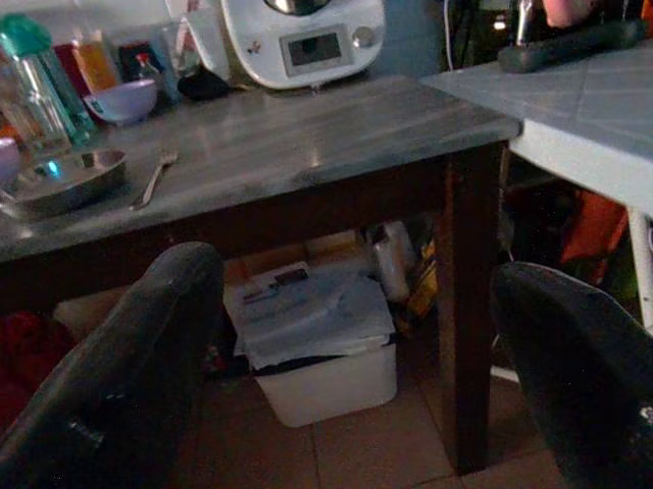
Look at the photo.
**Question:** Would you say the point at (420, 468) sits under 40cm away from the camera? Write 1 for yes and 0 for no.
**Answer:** 0

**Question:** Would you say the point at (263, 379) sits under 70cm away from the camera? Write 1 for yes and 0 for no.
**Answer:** 0

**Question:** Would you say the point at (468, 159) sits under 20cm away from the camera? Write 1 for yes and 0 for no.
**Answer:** 0

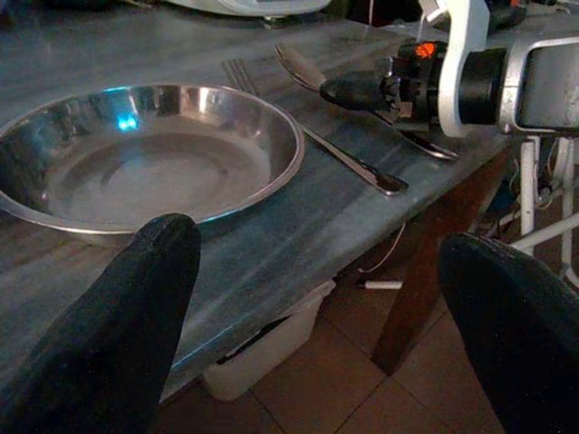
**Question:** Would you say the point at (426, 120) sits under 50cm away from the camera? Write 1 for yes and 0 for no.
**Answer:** 1

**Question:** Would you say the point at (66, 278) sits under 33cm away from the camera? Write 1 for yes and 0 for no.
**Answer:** 1

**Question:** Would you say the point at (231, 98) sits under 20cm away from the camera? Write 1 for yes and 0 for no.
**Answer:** 0

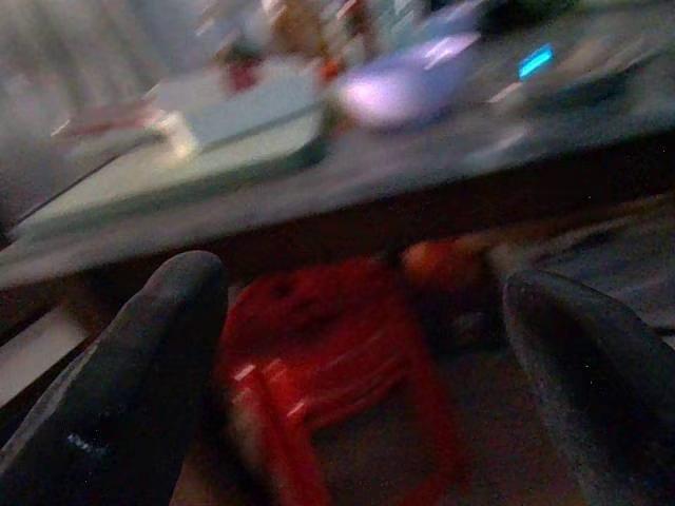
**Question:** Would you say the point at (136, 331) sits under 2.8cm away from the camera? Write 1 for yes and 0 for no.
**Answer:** 0

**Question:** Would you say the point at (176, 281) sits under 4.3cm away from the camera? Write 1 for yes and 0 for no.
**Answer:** 0

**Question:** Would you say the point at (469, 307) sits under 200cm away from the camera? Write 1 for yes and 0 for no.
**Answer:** 1

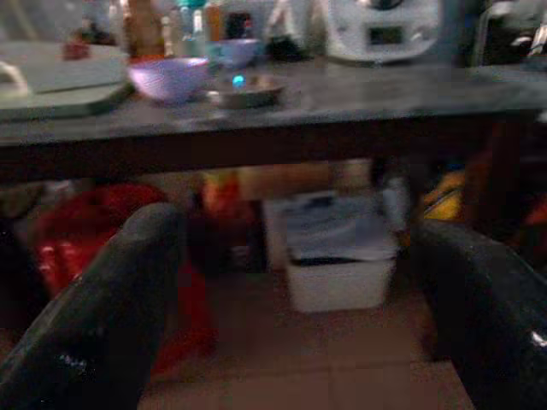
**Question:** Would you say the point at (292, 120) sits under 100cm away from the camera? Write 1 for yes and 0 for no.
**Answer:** 1

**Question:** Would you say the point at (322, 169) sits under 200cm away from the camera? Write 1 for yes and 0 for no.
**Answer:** 1

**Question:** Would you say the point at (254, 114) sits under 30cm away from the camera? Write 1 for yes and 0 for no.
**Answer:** 0

